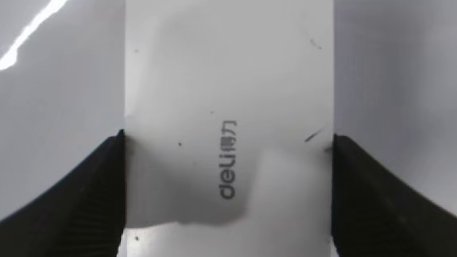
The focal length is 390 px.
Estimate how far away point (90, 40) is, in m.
0.23
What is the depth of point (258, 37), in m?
0.11
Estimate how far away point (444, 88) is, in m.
0.20
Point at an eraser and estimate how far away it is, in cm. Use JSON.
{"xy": [226, 47], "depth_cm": 11.2}
